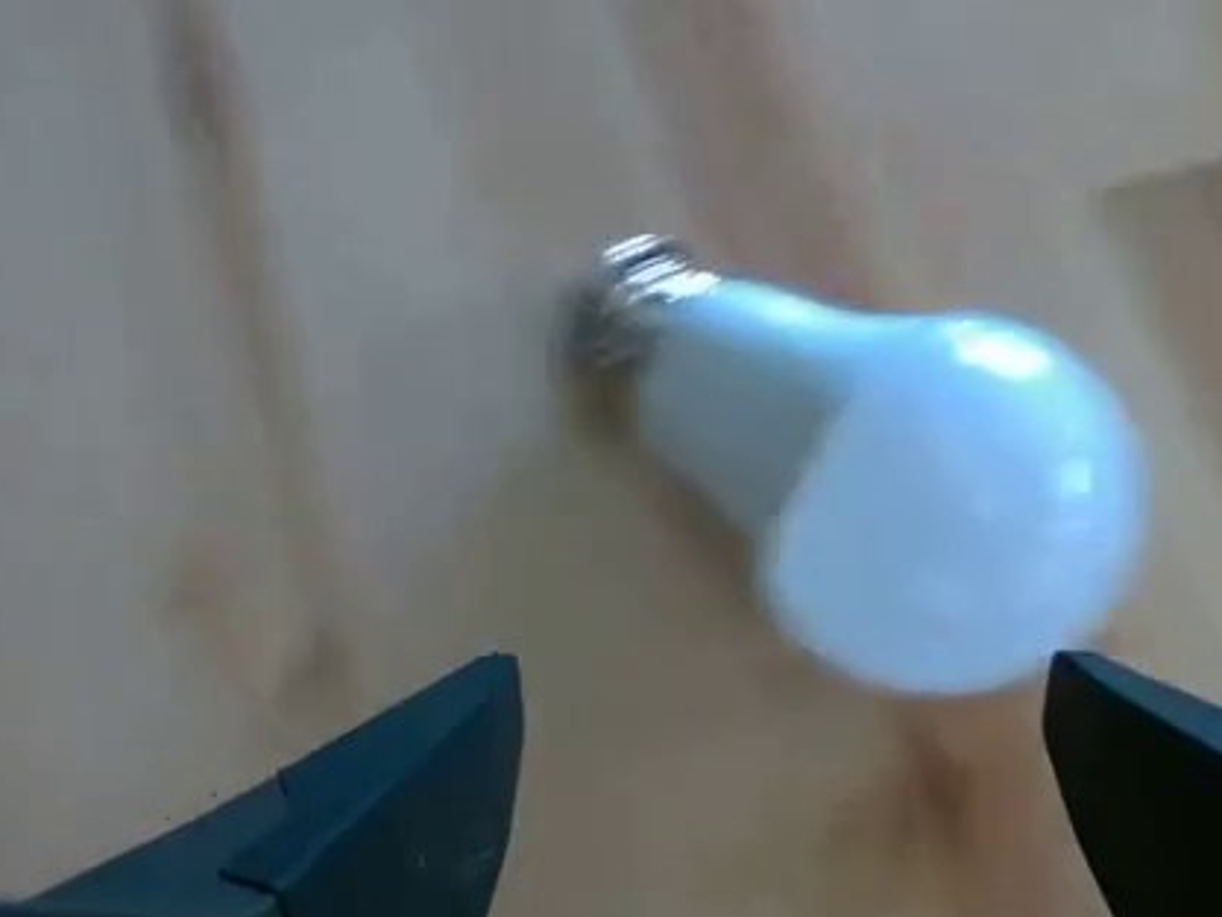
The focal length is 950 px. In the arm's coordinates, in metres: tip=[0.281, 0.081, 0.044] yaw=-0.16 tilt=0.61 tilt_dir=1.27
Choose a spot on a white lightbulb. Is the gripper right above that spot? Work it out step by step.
White lightbulb: pixel (889, 481)
Spot straight below the gripper: (722, 719)
Error right in the picture ≈ 0.016 m
Error up in the picture ≈ 0.028 m
Picture right, in the arm's axes = (cos(yaw), sin(yaw)) = (cos(-0.16), sin(-0.16)) = (0.987, -0.159)
Picture up, in the arm's axes = (-sin(yaw), cos(yaw)) = (0.159, 0.987)
Move = error right * picture right + error up * picture up = 0.016 * (0.987, -0.159) + 0.028 * (0.159, 0.987) = (0.020, 0.025) m
Target = tip + move = (0.281, 0.081) + (0.020, 0.025) = (0.301, 0.106) m
Length of the move = sqrt(0.020^2 + 0.025^2) = 0.032 m
Lined up (within 0.02 m)? 0.032 >= 0.02, so no
